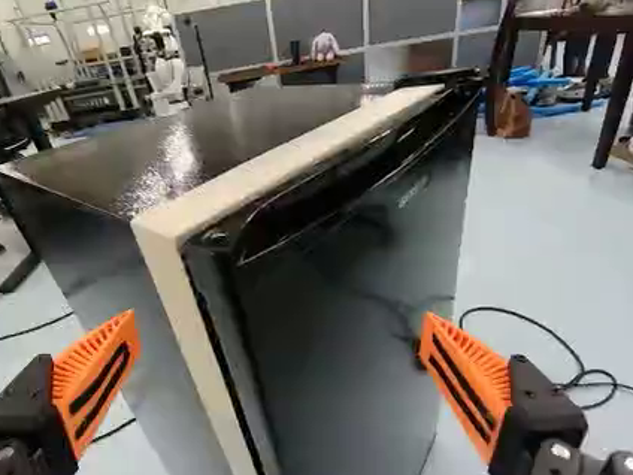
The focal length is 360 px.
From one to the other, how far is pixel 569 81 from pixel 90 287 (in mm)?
4066

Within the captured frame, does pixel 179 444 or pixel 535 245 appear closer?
pixel 179 444

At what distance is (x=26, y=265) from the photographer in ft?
5.75

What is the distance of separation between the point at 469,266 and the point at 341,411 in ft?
4.16

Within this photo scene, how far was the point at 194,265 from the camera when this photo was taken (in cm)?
19.0

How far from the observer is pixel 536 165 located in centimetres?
230.3

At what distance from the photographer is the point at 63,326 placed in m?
1.31

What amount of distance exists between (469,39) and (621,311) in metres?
3.19

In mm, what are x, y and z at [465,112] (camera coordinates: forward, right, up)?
(442, 172, 146)

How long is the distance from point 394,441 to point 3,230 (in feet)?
9.25

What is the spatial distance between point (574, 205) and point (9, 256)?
302.3 cm

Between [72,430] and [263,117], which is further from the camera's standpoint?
[263,117]

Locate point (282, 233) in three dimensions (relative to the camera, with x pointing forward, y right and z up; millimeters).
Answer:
(215, -21, 2)

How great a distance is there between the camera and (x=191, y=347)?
9.93 inches

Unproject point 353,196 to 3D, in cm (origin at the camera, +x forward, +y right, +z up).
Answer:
(27.2, 2.6, 3.1)

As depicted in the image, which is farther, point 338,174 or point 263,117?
point 263,117

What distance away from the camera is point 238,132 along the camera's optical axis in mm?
374

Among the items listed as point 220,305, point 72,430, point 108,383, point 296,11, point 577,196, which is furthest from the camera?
point 296,11

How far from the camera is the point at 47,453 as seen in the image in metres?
0.10

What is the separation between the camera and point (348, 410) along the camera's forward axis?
35.5 cm

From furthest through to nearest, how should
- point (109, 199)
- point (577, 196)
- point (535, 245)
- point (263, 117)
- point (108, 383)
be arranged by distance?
point (577, 196) → point (535, 245) → point (263, 117) → point (109, 199) → point (108, 383)

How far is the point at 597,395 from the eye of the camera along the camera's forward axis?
96.0cm

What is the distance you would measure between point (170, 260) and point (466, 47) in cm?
412.5
